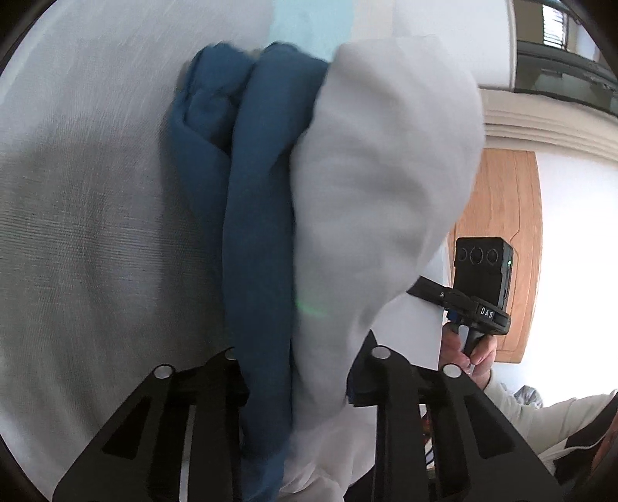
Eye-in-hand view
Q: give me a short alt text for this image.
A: black gripper jaws around a folded blue and white cloth, with a hand holding a black device in the background.
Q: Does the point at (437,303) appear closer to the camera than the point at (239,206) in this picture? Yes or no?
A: No.
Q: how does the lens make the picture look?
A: it's a wide fisheye-style view, with curved distortion and dark corners.
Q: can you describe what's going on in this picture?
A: a black gripper is reaching in from the bottom edge around a bunched-up piece of blue and white fabric, which is lying on a greyish cloth surface. off to the right, someone's hand is holding another black handheld device. there's a light wooden panel and a white wall behind it.
